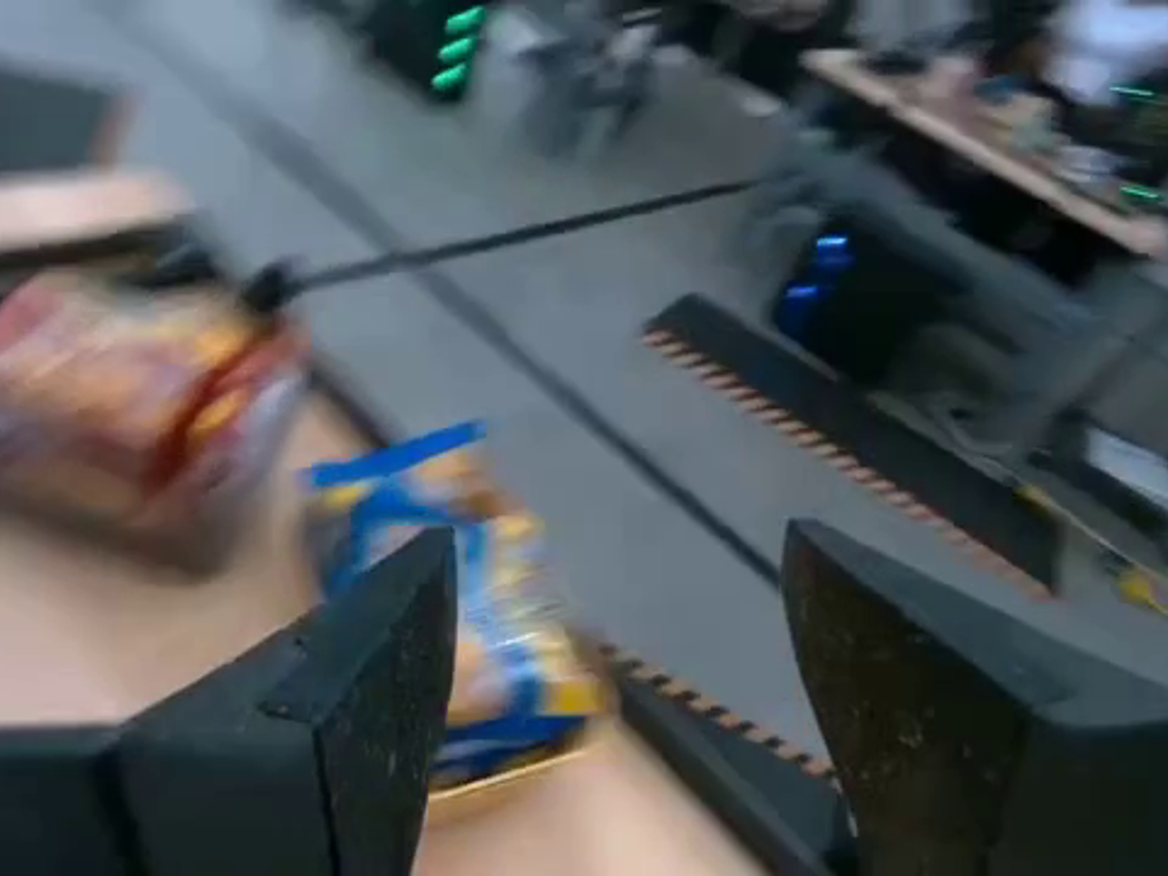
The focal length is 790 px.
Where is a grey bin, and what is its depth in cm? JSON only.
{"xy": [122, 429], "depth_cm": 45.9}
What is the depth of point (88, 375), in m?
0.460
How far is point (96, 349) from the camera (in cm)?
46.9
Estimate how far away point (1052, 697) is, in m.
0.062
